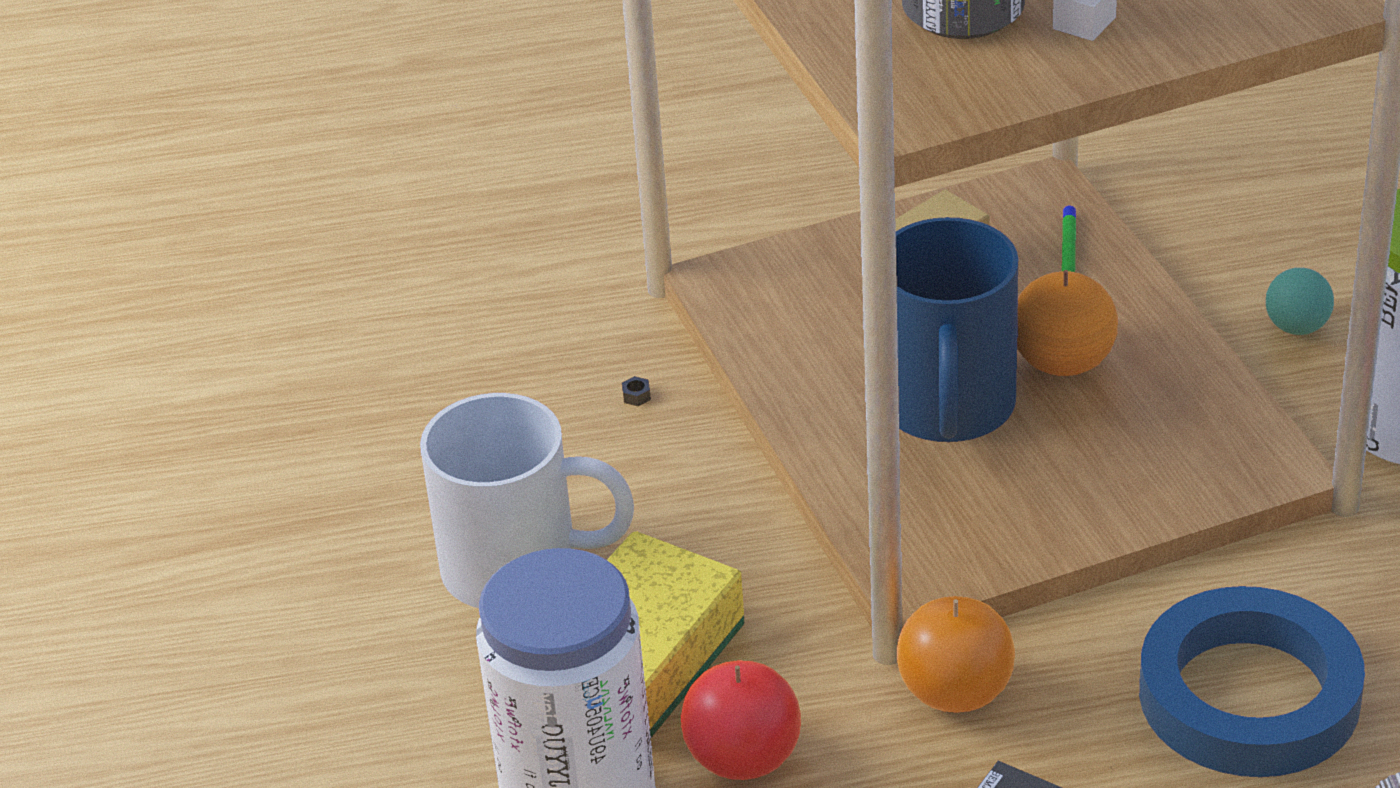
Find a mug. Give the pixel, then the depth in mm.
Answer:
[955,336], 1592 mm

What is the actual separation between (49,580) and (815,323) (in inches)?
18.41

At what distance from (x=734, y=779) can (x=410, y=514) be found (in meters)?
0.278

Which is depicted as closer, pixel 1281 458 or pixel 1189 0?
pixel 1189 0

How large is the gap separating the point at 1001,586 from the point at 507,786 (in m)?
0.297

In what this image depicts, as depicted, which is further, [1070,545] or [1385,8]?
[1070,545]

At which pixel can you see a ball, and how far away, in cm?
(1299, 301), 170.9 cm

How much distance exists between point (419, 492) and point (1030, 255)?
401 mm

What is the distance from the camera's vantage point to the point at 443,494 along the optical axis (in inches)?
61.19

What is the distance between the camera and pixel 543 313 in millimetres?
1793

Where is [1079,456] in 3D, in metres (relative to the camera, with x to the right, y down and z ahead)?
(0.212, 0.035, 1.639)

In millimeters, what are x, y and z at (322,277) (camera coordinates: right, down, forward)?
(-236, -73, 1833)

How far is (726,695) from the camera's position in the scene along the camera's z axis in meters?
1.463

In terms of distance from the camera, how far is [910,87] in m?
1.392

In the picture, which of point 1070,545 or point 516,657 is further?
point 1070,545

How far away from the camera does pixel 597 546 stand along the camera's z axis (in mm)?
1600

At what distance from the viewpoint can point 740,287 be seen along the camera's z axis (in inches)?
69.81

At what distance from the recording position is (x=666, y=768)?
1.502 metres

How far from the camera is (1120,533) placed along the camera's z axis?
159.0 centimetres
